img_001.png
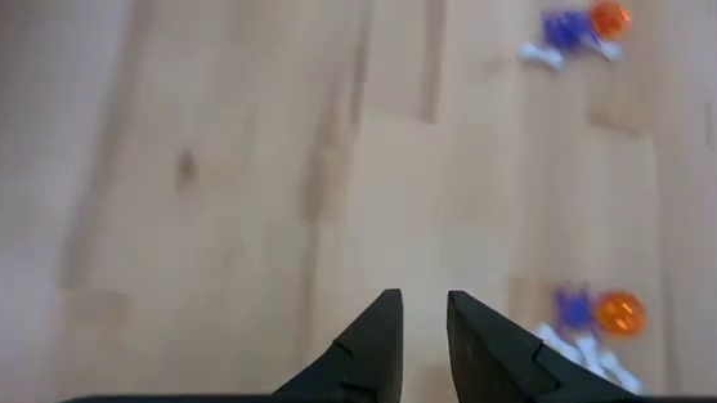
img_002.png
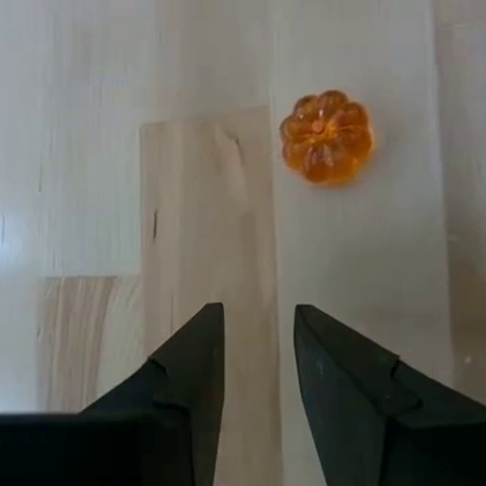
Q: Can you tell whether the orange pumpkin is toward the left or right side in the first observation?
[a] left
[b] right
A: b
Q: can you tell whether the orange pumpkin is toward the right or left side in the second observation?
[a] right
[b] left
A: a
